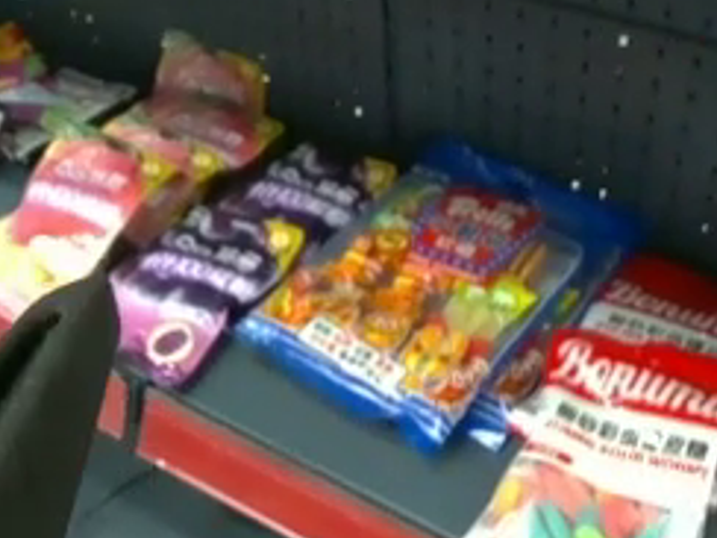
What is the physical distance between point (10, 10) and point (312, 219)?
1.585ft

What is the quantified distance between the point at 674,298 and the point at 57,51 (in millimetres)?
671

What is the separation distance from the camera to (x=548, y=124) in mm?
703

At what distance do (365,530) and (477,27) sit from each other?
14.07 inches

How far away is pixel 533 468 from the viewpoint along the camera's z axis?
1.740 feet

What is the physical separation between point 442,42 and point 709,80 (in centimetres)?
19.8

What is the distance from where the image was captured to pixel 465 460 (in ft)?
1.86

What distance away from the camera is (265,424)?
0.60 metres

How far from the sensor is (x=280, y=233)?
71.3 centimetres

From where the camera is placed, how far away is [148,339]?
647 mm

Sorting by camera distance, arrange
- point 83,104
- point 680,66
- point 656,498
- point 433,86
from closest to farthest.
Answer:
point 656,498 < point 680,66 < point 433,86 < point 83,104

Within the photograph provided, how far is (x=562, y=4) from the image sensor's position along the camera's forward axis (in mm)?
640

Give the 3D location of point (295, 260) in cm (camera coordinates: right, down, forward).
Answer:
(-4.3, -0.4, 70.0)

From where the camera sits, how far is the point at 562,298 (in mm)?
638

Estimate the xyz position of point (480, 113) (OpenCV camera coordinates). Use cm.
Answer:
(9.3, -11.5, 73.2)

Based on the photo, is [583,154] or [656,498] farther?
[583,154]

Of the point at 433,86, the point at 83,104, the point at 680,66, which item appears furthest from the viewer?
the point at 83,104

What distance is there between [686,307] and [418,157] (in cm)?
25.8

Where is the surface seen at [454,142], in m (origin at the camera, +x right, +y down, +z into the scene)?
(0.076, -0.096, 0.754)

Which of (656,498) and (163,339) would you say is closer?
(656,498)

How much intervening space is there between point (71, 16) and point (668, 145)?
0.59m

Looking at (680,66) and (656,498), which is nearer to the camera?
(656,498)

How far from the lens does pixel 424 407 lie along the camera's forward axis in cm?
56.2
